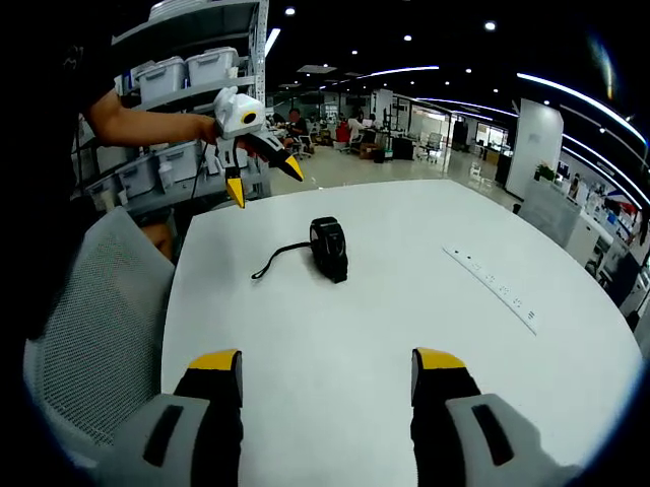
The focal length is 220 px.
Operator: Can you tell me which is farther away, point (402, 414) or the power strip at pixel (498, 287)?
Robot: the power strip at pixel (498, 287)
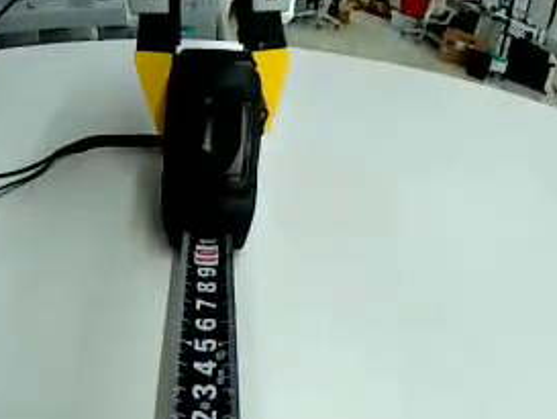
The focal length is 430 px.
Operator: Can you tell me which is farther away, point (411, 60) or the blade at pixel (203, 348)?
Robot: point (411, 60)
